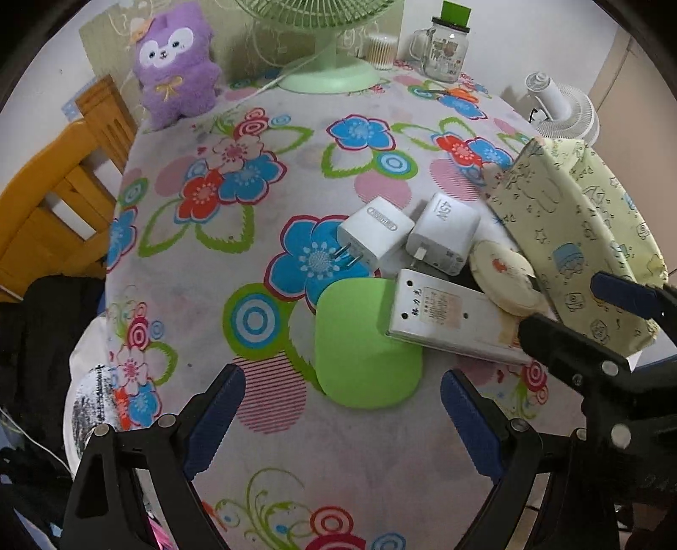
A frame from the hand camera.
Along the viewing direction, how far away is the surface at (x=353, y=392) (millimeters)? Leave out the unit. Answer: 161
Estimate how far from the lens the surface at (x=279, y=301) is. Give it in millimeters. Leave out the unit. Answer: 188
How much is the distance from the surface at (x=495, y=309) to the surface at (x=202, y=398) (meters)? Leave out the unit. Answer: 0.19
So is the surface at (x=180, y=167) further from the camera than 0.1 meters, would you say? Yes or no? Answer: yes
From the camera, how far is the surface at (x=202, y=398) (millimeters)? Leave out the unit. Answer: 82
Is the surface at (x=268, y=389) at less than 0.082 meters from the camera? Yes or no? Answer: no
